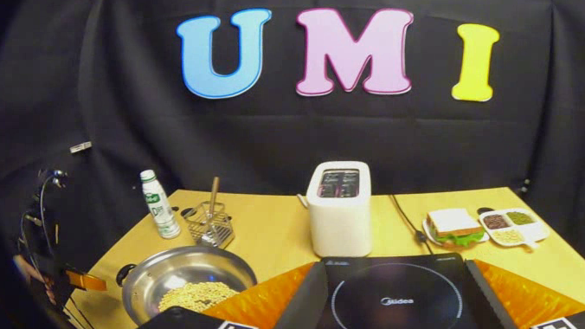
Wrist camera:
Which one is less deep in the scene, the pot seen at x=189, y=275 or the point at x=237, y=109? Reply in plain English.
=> The pot seen at x=189, y=275 sits closer.
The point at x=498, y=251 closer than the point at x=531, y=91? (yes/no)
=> yes
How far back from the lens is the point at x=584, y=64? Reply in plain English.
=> 48.7 centimetres from the camera.
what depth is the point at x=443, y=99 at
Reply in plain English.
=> Depth: 78.7 centimetres.
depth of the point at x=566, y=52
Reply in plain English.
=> Its depth is about 55.0 centimetres.
